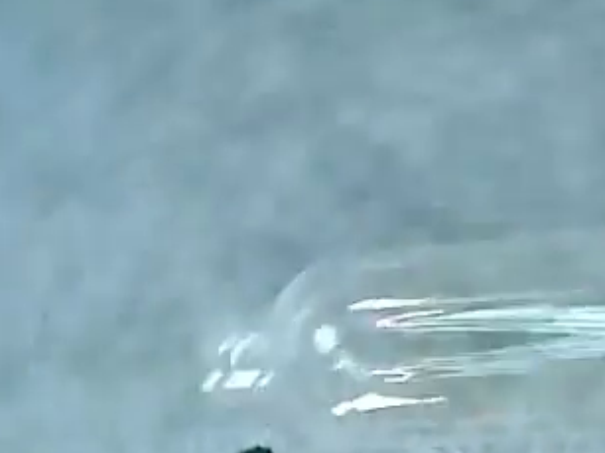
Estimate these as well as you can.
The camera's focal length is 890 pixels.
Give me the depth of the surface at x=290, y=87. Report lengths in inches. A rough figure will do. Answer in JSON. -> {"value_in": 7}
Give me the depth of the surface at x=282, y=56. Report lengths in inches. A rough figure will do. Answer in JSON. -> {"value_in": 7}
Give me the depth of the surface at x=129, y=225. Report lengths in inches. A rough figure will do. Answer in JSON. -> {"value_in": 8}
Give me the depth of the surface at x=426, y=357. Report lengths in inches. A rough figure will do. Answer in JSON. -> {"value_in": 8}
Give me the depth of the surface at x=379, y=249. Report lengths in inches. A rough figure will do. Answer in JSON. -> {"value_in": 8}
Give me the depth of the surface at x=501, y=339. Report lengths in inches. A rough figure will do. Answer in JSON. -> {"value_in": 8}
